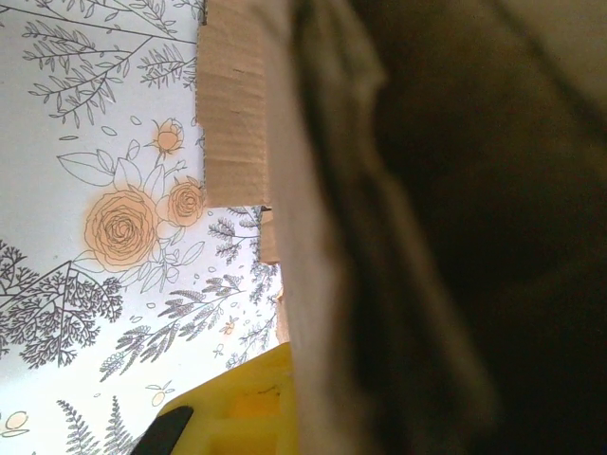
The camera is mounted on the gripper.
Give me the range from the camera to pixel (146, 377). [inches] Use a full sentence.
Looking through the camera, pixel (146, 377) is about 8.1 in away.
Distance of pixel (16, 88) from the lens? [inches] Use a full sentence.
The range from the camera to pixel (16, 88) is 5.5 in.
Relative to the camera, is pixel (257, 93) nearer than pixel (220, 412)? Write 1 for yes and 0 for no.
0
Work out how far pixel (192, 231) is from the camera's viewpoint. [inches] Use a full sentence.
Along the camera's viewing axis, pixel (192, 231) is 8.8 in out.
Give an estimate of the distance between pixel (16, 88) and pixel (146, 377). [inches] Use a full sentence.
Between pixel (16, 88) and pixel (146, 377), the distance is 6.1 in.
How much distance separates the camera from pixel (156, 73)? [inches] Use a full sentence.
Pixel (156, 73) is at a depth of 7.5 in.
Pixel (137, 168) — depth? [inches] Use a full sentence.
The picture puts pixel (137, 168) at a depth of 7.4 in.
